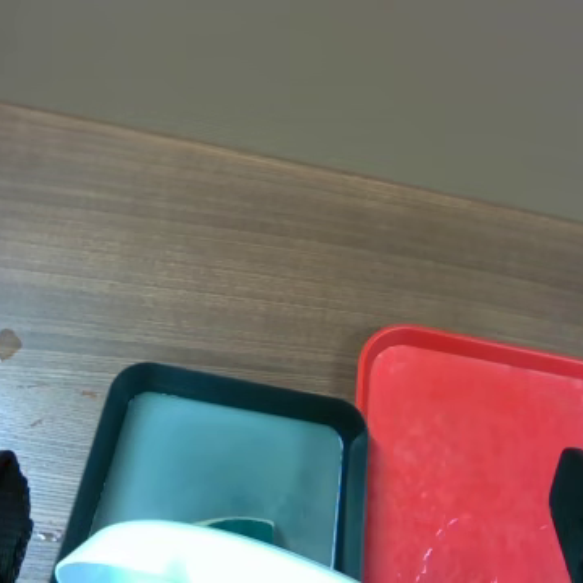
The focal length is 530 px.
(1) Where is the dark tray at (x=234, y=394) left-right relative to the gripper fingers, and how far? Roughly is fine.
Solution: It comes to 43 mm left.
(2) Estimate the camera's range to the dark tray at (x=234, y=394). Roughly is fine.
Solution: It's 400 mm away.
